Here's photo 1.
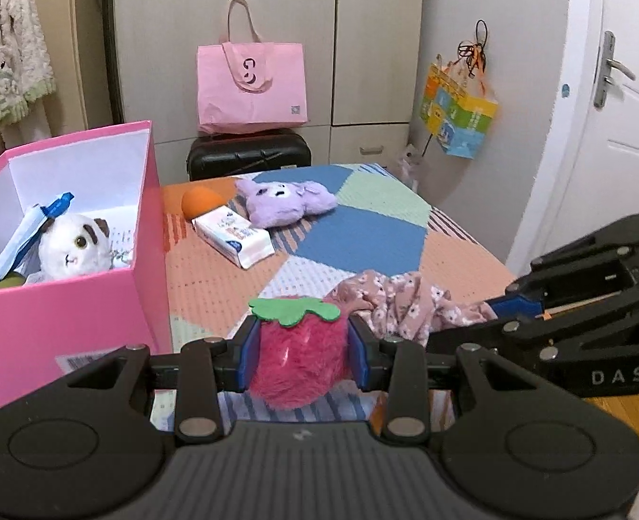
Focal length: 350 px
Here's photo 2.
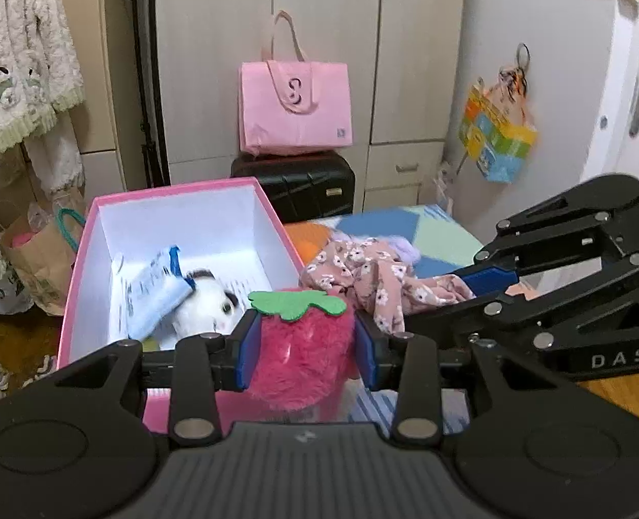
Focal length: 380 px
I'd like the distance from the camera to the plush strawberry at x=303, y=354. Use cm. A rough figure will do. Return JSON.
{"estimate_cm": 14}
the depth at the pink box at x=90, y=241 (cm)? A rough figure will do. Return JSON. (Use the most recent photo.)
{"estimate_cm": 35}
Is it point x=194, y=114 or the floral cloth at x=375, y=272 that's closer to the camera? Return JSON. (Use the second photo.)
{"estimate": "floral cloth at x=375, y=272"}
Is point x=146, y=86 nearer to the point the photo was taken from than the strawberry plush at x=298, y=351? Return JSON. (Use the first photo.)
{"estimate": false}
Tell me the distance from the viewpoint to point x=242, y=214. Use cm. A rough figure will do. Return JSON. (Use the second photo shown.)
{"estimate_cm": 47}
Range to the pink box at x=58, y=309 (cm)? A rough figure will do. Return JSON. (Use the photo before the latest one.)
{"estimate_cm": 14}
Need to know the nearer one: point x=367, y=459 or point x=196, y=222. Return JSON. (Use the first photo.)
{"estimate": "point x=367, y=459"}
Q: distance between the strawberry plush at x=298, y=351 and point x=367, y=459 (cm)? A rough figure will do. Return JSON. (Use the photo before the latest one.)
{"estimate_cm": 9}
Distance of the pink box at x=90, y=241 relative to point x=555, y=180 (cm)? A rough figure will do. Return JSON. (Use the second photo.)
{"estimate_cm": 107}
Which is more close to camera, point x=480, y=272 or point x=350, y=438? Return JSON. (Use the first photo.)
{"estimate": "point x=350, y=438"}
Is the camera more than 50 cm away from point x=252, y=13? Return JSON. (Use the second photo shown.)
{"estimate": true}
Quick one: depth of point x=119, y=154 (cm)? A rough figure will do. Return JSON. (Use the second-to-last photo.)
{"estimate_cm": 35}
